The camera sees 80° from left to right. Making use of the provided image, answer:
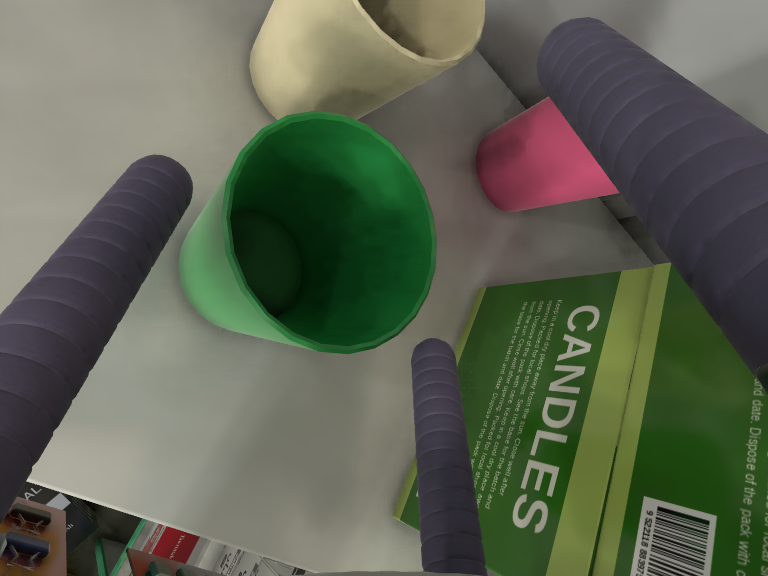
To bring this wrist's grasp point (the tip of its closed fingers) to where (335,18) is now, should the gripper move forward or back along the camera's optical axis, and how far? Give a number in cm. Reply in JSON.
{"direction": "forward", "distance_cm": 3.2}

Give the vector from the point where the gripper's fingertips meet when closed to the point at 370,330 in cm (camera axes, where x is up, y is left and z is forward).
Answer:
(-3.8, 0.5, 2.6)

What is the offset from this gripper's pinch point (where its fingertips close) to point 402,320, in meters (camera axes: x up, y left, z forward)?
(-0.034, -0.006, 0.022)

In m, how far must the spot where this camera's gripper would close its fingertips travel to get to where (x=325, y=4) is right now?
0.091

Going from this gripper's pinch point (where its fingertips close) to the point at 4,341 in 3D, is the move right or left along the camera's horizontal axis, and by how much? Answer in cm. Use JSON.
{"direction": "left", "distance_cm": 6.0}

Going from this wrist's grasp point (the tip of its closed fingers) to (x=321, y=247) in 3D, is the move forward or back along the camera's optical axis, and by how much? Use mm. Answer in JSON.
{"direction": "forward", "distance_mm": 90}

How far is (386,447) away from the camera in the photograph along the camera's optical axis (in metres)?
0.271

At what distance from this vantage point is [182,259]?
0.657 ft

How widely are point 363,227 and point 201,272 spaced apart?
0.232ft

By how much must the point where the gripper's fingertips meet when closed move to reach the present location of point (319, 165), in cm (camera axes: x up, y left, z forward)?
(2.7, 2.6, 4.5)

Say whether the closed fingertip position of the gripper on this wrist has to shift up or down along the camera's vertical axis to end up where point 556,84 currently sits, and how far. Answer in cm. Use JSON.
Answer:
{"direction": "up", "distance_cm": 1.8}

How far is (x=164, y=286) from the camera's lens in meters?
0.209

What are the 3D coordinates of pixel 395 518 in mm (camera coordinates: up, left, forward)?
(-134, -7, 266)

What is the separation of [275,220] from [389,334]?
11.4 cm

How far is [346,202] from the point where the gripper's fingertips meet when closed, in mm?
65

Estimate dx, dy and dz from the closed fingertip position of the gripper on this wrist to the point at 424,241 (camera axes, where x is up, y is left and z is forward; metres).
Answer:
(-0.005, -0.015, 0.036)

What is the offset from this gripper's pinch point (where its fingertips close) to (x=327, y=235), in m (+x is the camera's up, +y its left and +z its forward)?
(0.003, 0.028, 0.083)

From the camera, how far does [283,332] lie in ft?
0.441

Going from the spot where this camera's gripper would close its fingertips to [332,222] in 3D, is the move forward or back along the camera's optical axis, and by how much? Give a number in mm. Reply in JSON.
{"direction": "forward", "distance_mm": 75}

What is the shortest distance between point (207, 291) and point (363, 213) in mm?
72
